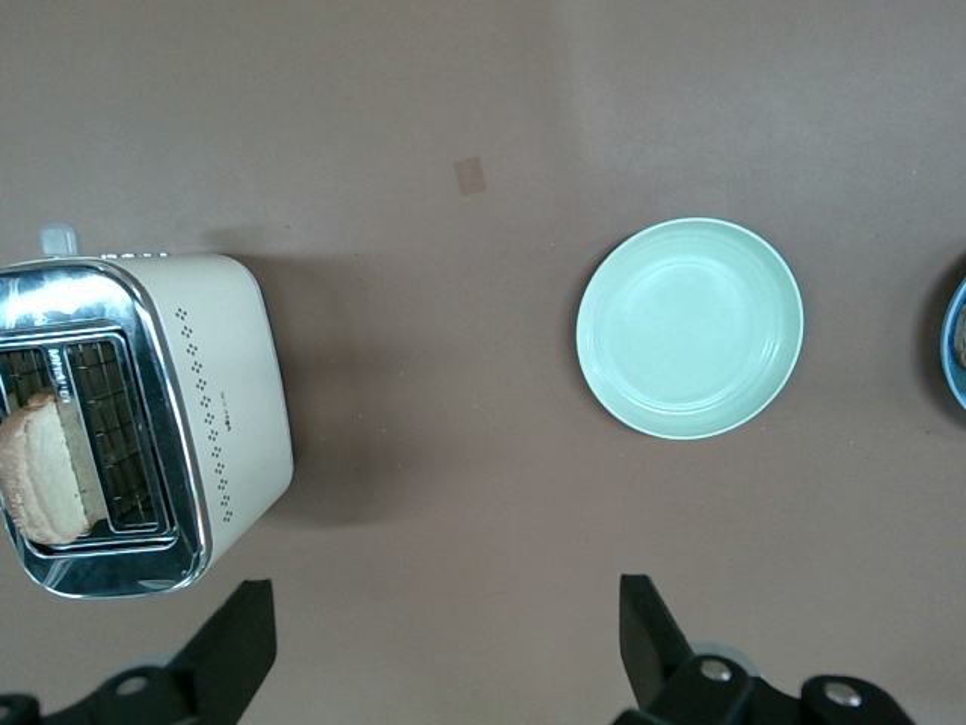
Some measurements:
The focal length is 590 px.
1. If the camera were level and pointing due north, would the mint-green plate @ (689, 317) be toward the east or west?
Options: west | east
east
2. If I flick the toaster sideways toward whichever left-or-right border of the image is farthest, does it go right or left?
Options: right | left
right
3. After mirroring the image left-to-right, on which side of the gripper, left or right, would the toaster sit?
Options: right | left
right
